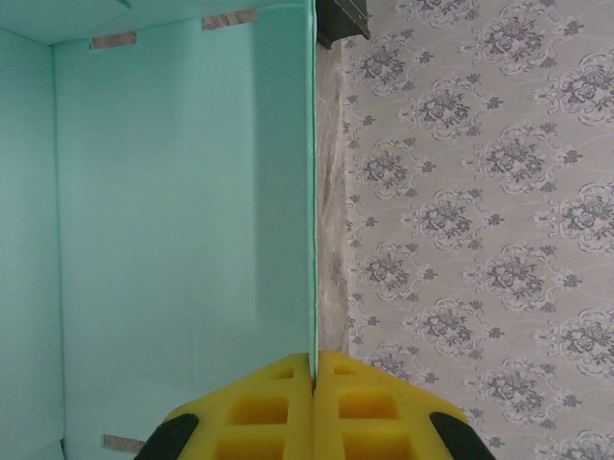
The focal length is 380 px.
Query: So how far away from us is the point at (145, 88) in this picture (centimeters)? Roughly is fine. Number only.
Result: 13
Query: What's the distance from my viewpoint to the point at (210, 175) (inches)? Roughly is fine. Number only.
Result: 5
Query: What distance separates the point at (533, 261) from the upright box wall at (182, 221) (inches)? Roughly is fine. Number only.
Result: 14
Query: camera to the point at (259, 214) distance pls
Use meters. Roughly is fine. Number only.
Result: 0.12
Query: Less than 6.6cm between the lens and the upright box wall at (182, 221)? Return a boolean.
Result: False
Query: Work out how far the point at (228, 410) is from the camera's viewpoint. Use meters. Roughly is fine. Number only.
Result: 0.07
